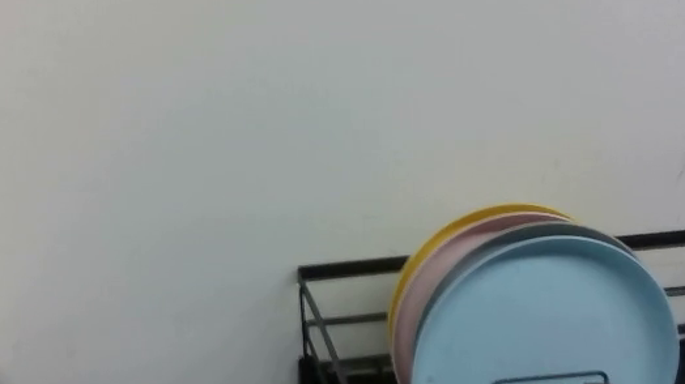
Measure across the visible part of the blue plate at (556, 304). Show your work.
Physical size ≈ 18.8 cm
Edges: (413, 367), (668, 308)
Size in the image = √((668 - 413)² + (367 - 308)²) = 262 px
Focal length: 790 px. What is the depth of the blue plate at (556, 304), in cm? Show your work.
Distance from the camera = focal length × physical size / size in the image = 790 × 18.8 / 262 = 56.7 cm
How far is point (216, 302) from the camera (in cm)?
72.2
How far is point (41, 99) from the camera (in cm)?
63.9
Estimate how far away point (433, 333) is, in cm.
57.7
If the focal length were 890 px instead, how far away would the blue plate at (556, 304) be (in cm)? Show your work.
Distance from the camera = focal length × physical size / size in the image = 890 × 18.8 / 262 = 63.9 cm
